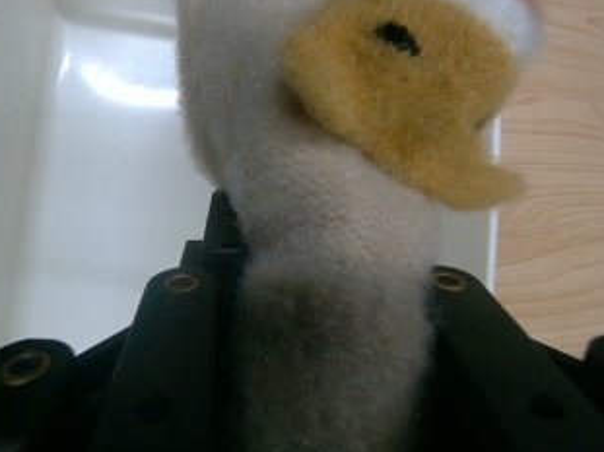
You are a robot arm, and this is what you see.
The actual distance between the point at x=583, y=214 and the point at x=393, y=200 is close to 293 mm.
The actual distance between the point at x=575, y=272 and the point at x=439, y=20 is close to 289 mm.
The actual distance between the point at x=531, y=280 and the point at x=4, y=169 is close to 313 mm.
